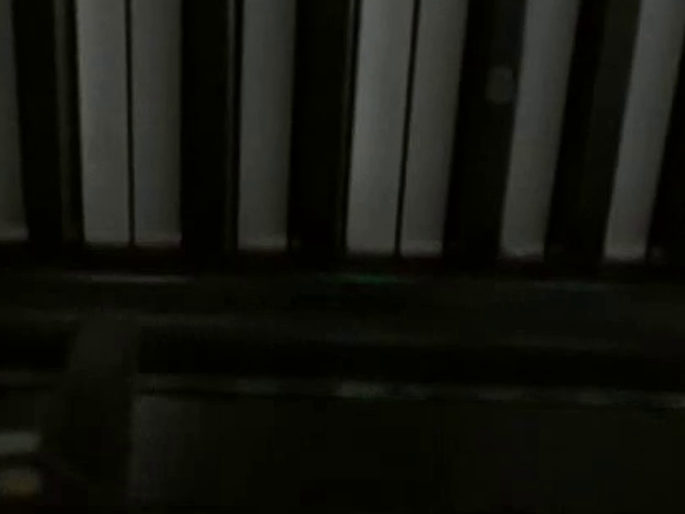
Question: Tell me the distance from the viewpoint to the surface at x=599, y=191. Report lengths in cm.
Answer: 31.5 cm.

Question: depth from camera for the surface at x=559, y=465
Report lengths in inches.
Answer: 9.5 in.

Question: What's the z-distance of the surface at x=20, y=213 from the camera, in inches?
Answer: 12.5 in.

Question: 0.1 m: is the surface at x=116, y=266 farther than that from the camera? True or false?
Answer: True.

